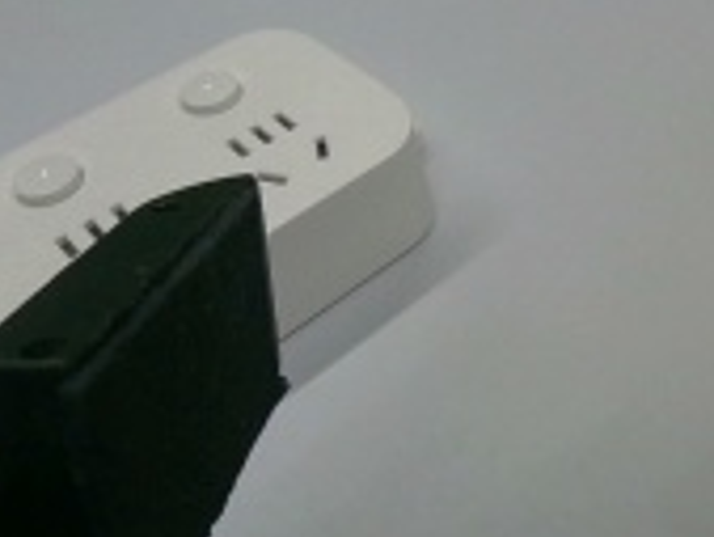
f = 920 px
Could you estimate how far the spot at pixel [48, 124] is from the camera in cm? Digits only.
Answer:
29.7
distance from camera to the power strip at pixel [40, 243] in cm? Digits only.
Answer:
21.2
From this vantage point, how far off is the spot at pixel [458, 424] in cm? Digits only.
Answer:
19.6
